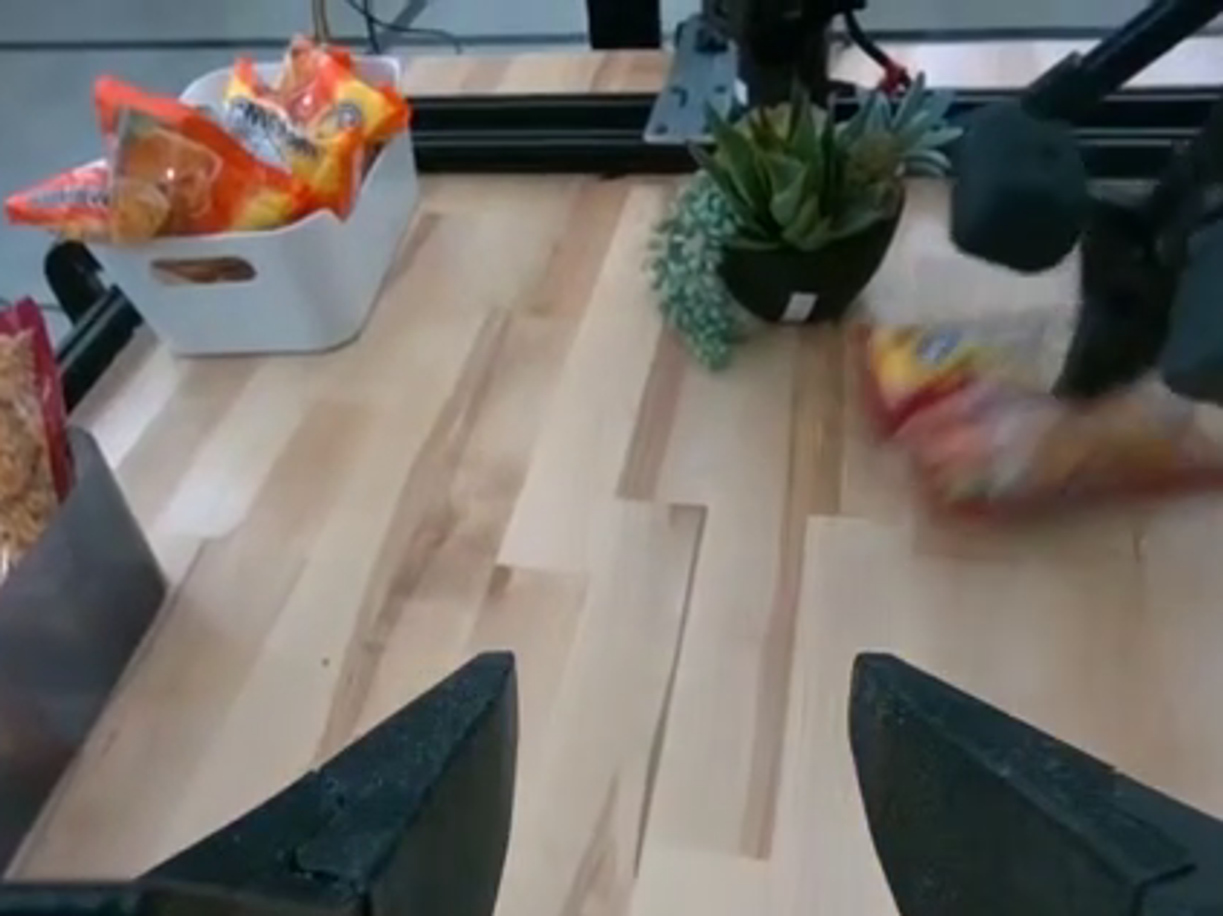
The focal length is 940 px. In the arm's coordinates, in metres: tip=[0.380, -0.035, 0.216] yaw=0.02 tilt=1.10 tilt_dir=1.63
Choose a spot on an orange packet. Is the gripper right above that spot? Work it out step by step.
Orange packet: pixel (177, 157)
Going straight down, the gripper lands: below the picture
Error right in the picture ~ -0.219 m
Error up in the picture ~ 0.369 m
Picture right, in the arm's axes = (cos(yaw), sin(yaw)) = (cos(0.02), sin(0.02)) = (1.000, 0.020)
Picture up, in the arm's axes = (-sin(yaw), cos(yaw)) = (-0.020, 1.000)
Move = error right * picture right + error up * picture up = -0.219 * (1.000, 0.020) + 0.369 * (-0.020, 1.000) = (-0.226, 0.365) m
Goal = tip + move = (0.380, -0.035) + (-0.226, 0.365) = (0.154, 0.330) m
Length of the move = sqrt((-0.226)**2 + 0.365**2) = 0.429 m
Lined up (within 0.02 m)? 0.429 >= 0.02, so no
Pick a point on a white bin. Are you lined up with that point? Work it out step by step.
White bin: pixel (287, 313)
Going straight down, the gripper lands: below the picture
Error right in the picture ~ -0.194 m
Error up in the picture ~ 0.366 m
Picture right, in the arm's axes = (cos(yaw), sin(yaw)) = (cos(0.02), sin(0.02)) = (1.000, 0.020)
Picture up, in the arm's axes = (-sin(yaw), cos(yaw)) = (-0.020, 1.000)
Move = error right * picture right + error up * picture up = -0.194 * (1.000, 0.020) + 0.366 * (-0.020, 1.000) = (-0.201, 0.362) m
Goal = tip + move = (0.380, -0.035) + (-0.201, 0.362) = (0.179, 0.327) m
Length of the move = sqrt((-0.201)**2 + 0.362**2) = 0.414 m
Lined up (within 0.02 m)? 0.414 >= 0.02, so no
